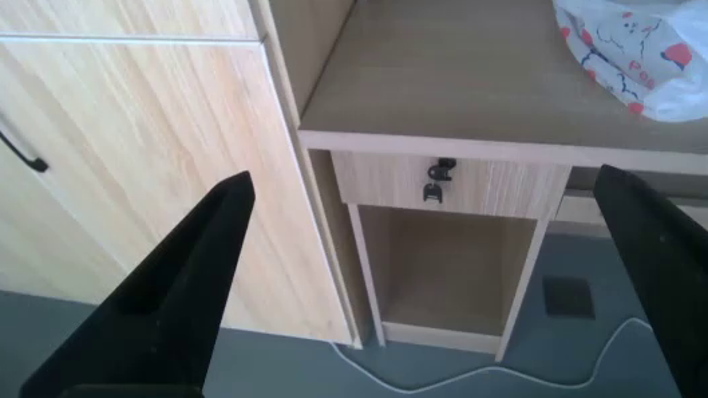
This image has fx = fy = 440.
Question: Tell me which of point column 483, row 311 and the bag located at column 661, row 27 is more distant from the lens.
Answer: Point column 483, row 311.

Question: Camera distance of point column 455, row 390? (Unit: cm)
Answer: Roughly 98.6 cm.

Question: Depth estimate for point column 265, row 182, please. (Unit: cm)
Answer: Roughly 61.3 cm.

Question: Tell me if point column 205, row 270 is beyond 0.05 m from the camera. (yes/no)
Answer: Yes.

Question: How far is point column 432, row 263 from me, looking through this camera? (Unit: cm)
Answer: Roughly 103.7 cm.

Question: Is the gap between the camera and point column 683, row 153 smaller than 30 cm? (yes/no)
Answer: No.

